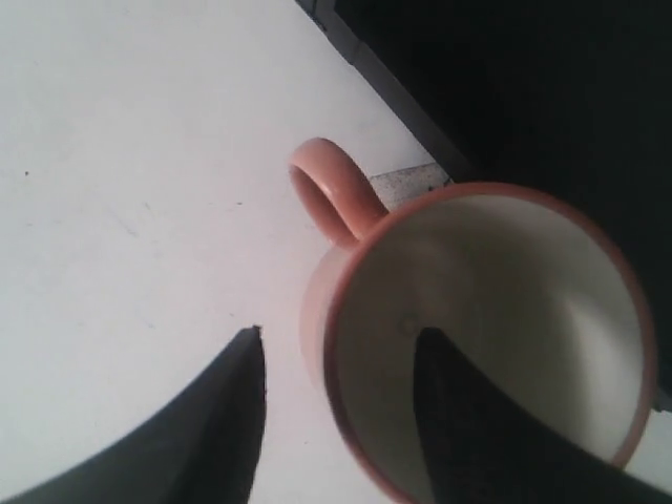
What distance is point <183, 71> from the camera at, in cm?
22.6 centimeters.

Q: distance between point <528, 57> and point <536, 16>, in cm?
2.1 centimeters.

Estimate depth: point <126, 294>. Use cm.
20.8 centimeters.

Camera-to-point <471, 445> range, in cm?
7.7 centimeters.

how far is it point <468, 424> to point <603, 63>
Use cm.
21.2 centimeters.

From this vantage point, how far off is point <536, 16>, in cm?
23.6 centimeters.

Is the camera closer to point <468, 424> than to point <603, 63>? Answer yes or no.
Yes.

